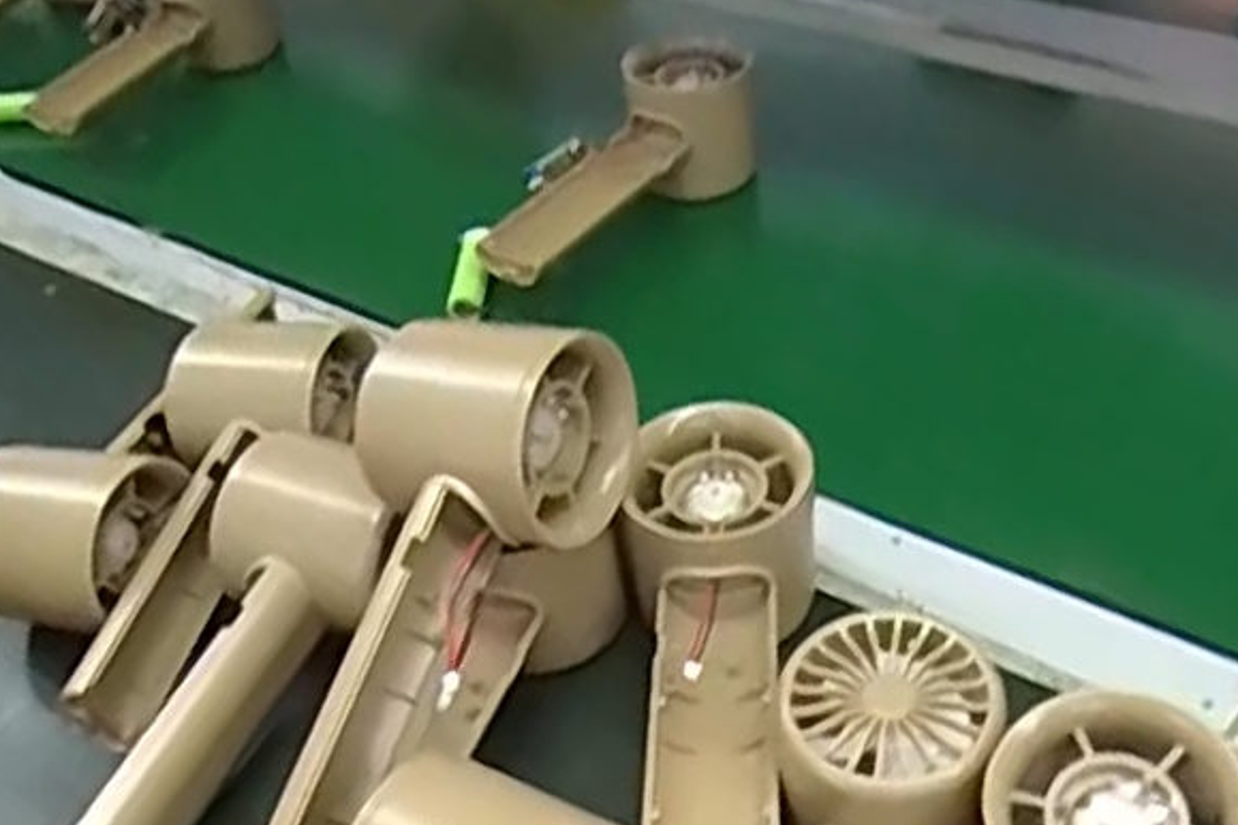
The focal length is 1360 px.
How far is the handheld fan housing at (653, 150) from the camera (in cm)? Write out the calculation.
Edges: (479, 244), (754, 116)
Physical size ≈ 12.8 cm
Size in the image = sqrt((754 - 479)^2 + (244 - 116)^2) = 303 px
Distance from the camera = focal length * physical size / size in the image = 1360 * 12.8 / 303 = 57.5 cm
